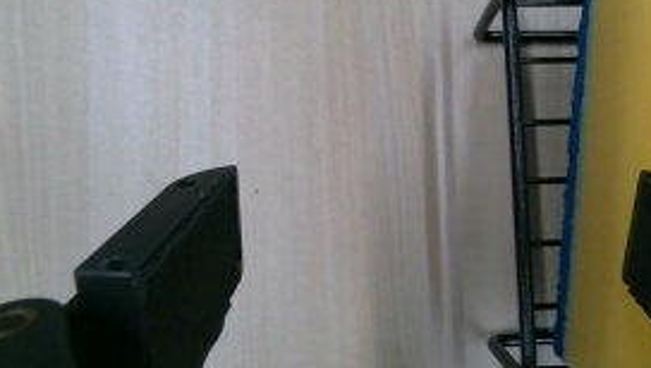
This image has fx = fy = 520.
[INFO] distance camera to the spot at pixel 338,48 (inches): 7.2
[INFO] depth of the spot at pixel 379,194 (inches): 7.1
[INFO] nearer the camera, the spot at pixel 199,27 or the spot at pixel 606,187: spot at pixel 606,187
